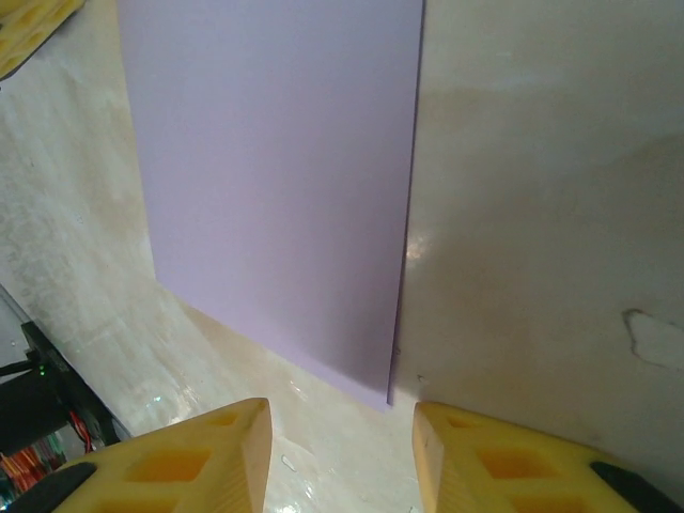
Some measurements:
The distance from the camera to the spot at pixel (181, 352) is 17.6 cm.
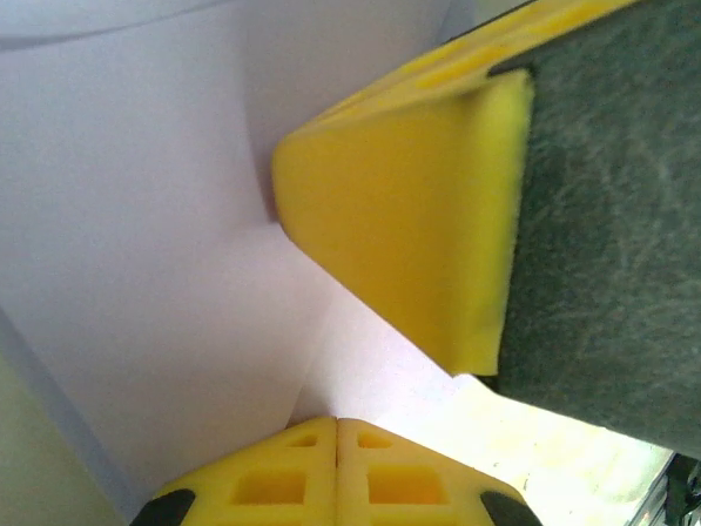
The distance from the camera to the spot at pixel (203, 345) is 7.2 cm.
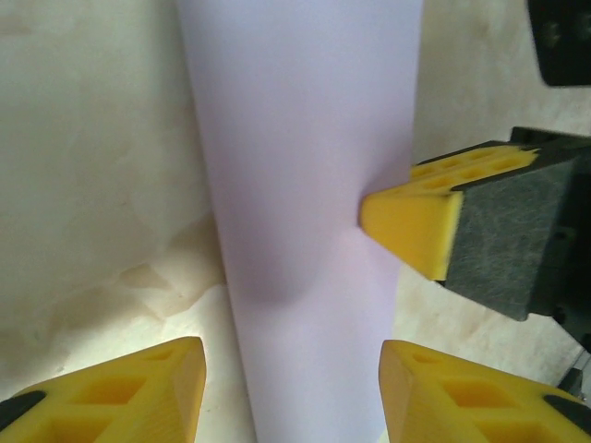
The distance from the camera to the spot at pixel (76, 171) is 9.5 cm.
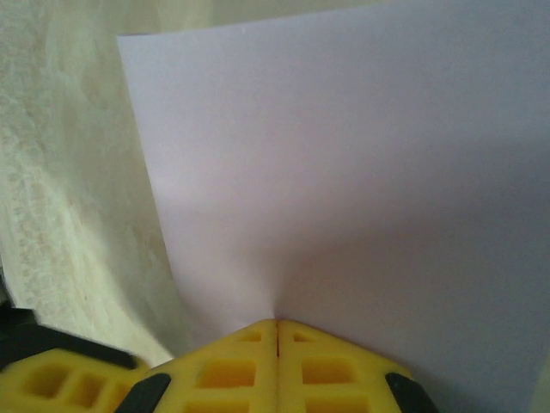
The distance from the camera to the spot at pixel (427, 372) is 6.7 cm.
